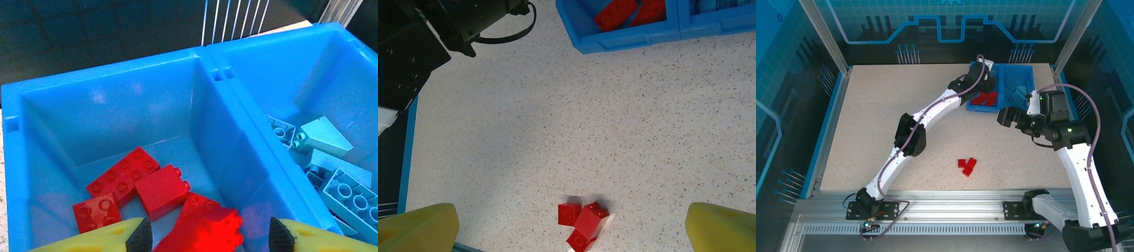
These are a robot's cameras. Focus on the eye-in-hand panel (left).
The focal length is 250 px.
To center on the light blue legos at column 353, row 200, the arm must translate right.
